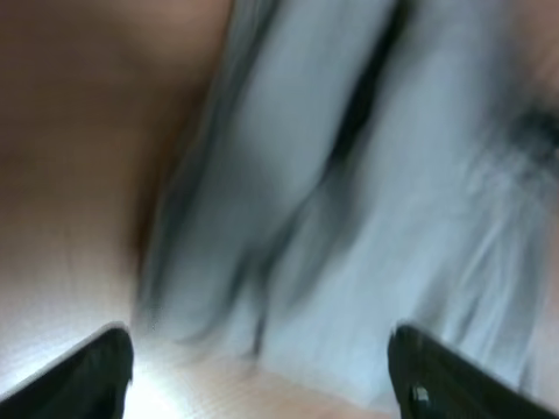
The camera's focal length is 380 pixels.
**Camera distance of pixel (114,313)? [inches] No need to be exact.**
6

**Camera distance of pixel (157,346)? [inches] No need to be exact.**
7

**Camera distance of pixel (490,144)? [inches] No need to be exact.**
12

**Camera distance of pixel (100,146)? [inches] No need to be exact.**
6

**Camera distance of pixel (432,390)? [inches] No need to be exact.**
3

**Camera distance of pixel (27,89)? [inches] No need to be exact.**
6

